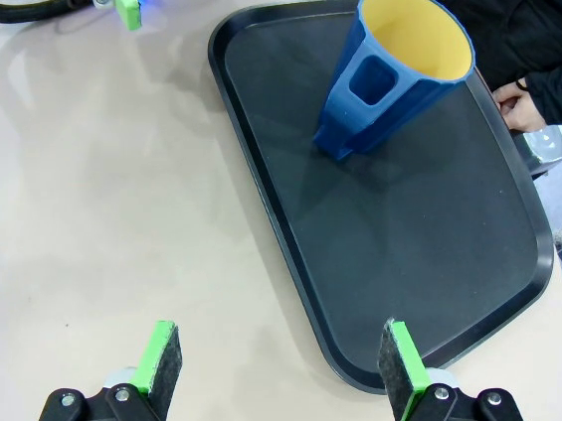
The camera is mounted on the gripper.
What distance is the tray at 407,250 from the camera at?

26.8 cm

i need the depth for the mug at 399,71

16.7 cm

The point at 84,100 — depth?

25.9 cm

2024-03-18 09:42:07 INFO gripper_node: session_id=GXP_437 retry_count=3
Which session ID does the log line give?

The log line gives the session ID GXP_437.

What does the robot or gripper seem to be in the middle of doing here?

It seems to be handling a blue cup-like object on or near a tray, though the gripper isn't holding anything yet.

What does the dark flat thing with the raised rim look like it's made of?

It looks like it's made of plastic.

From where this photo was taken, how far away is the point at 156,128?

26.3 cm

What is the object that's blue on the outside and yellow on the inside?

A cup or mug-like container

